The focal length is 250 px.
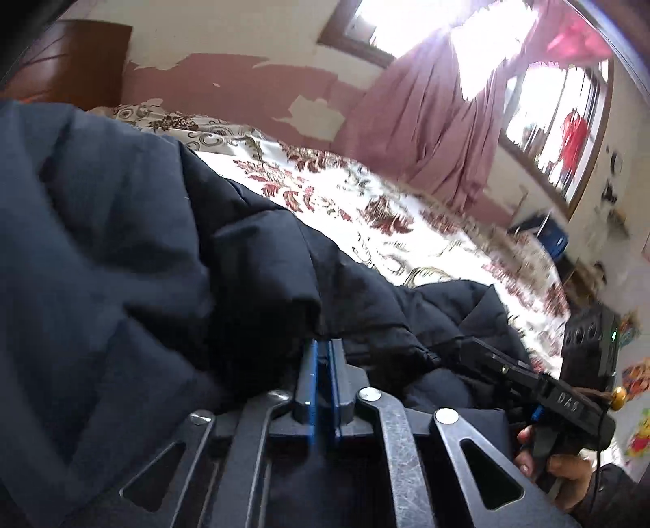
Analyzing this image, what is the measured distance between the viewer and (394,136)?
0.81 meters

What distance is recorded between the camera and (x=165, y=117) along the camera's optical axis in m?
0.57

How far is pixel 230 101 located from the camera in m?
0.75

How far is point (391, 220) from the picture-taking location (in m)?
0.52

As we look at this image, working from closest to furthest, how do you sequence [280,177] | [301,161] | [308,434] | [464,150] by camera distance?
[308,434]
[280,177]
[301,161]
[464,150]

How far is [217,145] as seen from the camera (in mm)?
555

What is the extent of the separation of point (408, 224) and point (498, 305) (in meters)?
0.29

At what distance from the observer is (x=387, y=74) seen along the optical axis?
2.217ft

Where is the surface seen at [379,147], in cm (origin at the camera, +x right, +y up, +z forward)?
(22.4, 51.8, 84.8)

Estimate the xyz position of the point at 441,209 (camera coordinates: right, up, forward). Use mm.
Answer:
(450, 273, 837)

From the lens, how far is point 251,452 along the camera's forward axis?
51mm

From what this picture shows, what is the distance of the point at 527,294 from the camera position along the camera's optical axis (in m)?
0.75

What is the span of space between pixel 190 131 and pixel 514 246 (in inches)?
51.89

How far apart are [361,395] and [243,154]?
2.138ft

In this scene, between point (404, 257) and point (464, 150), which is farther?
point (464, 150)

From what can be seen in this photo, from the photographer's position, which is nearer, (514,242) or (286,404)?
(286,404)

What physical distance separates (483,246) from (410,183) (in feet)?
1.27
